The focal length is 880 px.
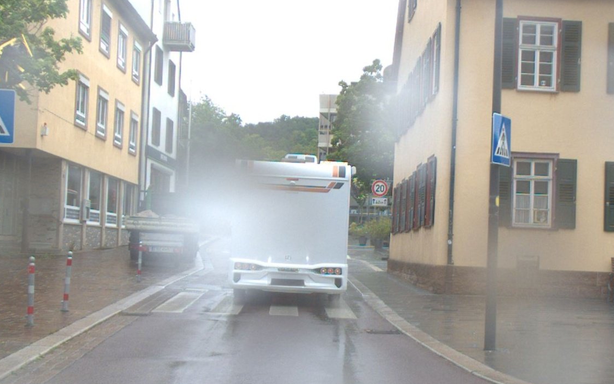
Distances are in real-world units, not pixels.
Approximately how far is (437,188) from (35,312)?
11341 millimetres

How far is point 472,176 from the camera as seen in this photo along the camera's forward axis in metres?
20.4

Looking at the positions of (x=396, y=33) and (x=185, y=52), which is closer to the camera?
(x=396, y=33)

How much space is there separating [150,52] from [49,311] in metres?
34.3

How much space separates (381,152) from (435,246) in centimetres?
1672

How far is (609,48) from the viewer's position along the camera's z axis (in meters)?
20.5

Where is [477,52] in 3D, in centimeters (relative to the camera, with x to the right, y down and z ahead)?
(395, -308, 2050)

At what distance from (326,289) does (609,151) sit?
829cm

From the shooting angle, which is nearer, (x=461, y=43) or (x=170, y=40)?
(x=461, y=43)

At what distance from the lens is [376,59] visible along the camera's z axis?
38.3m

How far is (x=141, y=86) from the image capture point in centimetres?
4410

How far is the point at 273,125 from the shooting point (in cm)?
1628

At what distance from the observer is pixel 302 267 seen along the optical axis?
16.2 meters

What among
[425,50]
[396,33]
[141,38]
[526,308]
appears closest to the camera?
[526,308]

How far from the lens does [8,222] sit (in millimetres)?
30332

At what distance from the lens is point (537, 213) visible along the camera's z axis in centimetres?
2043

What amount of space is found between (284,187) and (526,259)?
6348 mm

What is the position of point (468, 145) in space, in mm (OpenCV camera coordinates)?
(3724, -1014, 20414)

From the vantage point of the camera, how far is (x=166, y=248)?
26.3m

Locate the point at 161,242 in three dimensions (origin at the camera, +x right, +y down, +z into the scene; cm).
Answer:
(-431, 143, 2628)

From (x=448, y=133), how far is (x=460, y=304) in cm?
376

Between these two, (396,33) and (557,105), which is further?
(396,33)

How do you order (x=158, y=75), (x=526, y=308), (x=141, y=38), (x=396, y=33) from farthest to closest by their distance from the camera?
(x=158, y=75) > (x=141, y=38) > (x=396, y=33) > (x=526, y=308)
